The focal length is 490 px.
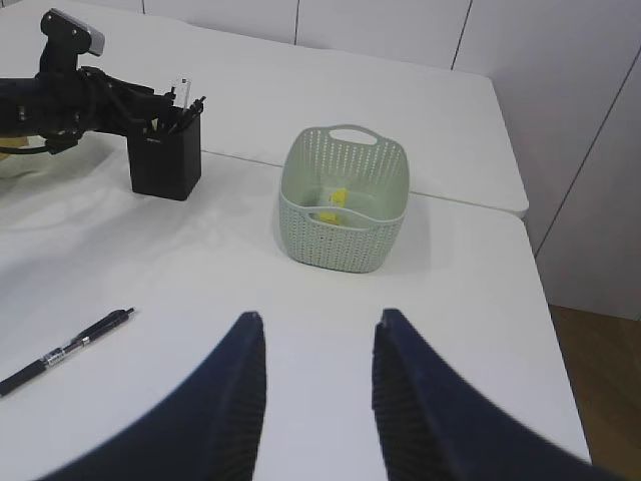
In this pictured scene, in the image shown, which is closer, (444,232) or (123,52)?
(444,232)

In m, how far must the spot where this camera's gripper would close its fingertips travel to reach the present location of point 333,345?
0.403

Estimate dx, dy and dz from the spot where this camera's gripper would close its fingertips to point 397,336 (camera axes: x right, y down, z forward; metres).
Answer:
(0.016, -0.002, -0.021)

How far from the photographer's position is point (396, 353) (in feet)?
0.308

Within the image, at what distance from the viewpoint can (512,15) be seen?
1.114 metres

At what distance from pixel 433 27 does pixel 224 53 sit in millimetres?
488

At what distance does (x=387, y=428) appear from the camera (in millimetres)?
105

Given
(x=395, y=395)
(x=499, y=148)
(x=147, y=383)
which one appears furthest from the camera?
(x=499, y=148)

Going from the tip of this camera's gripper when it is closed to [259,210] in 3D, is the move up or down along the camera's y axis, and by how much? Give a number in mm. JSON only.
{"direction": "up", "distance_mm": 39}

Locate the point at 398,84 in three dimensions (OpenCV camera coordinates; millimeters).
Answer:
(170, -305, 1101)

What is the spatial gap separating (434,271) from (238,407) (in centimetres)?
56.1

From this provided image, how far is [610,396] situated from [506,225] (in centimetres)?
89.0

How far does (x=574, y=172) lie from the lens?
1.313 meters

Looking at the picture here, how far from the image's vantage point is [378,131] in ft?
2.986

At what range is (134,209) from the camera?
2.121ft

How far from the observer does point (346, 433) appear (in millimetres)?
435

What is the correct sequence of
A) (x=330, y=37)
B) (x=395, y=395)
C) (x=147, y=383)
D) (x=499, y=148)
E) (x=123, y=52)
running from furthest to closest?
(x=330, y=37) > (x=123, y=52) > (x=499, y=148) > (x=147, y=383) > (x=395, y=395)

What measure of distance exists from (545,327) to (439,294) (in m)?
0.123

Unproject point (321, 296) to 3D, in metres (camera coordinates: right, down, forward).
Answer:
(-0.001, 0.086, 0.563)

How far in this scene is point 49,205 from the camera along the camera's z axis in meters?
0.634

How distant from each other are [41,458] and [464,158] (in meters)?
0.732

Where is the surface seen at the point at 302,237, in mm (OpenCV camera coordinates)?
(-22, 20, 568)

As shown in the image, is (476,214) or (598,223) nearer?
(476,214)

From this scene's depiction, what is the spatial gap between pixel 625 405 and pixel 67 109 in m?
1.435

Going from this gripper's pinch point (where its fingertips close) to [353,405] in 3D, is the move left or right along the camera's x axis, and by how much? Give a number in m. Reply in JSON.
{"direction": "right", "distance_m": 0.030}

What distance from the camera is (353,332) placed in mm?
527

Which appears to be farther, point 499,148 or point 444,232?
point 499,148
